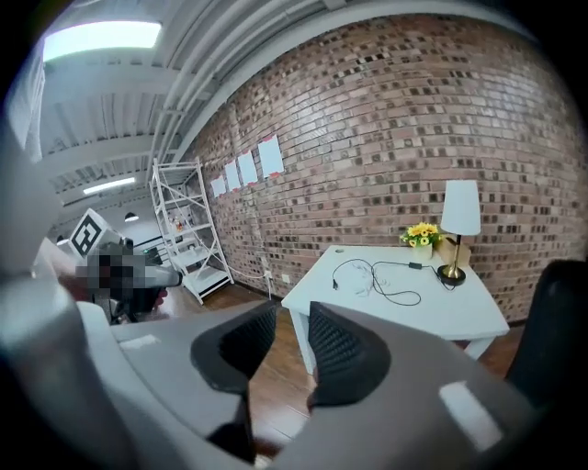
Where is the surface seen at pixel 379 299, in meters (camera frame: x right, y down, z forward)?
(0.302, 0.236, 0.416)

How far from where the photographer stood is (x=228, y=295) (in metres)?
1.785

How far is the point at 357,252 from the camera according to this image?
30.90 inches

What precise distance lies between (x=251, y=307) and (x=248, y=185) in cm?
131.1

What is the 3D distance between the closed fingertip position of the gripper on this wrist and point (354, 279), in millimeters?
526

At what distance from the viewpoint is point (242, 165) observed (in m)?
1.204

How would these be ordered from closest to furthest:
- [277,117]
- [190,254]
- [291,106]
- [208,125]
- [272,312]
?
[272,312], [291,106], [277,117], [208,125], [190,254]

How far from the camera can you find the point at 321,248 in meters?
1.038

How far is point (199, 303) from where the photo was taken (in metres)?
1.626

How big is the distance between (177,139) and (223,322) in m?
3.357

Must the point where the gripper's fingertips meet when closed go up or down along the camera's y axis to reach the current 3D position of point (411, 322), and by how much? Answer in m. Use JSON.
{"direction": "down", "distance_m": 0.212}

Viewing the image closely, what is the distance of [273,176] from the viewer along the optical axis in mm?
1064

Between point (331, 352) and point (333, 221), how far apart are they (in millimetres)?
895

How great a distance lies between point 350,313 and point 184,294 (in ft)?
9.100

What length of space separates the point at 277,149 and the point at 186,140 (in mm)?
1964

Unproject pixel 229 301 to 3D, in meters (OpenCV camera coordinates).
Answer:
(-0.866, 0.918, 1.641)

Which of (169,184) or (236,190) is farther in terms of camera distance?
(169,184)

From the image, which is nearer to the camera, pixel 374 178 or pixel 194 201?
pixel 374 178

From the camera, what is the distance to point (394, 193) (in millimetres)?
667

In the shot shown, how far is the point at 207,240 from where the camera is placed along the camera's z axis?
2.124 metres

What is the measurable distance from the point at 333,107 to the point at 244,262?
177.4cm

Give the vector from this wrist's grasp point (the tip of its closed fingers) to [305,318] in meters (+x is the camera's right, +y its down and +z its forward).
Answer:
(0.056, 0.322, 0.439)

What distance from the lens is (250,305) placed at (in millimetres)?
94

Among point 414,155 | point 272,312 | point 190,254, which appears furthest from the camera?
point 190,254

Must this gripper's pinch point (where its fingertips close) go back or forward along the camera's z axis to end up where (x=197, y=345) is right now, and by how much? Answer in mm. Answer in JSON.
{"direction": "back", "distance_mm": 69}

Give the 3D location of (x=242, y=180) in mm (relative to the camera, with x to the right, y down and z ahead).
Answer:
(-509, -513, 1260)
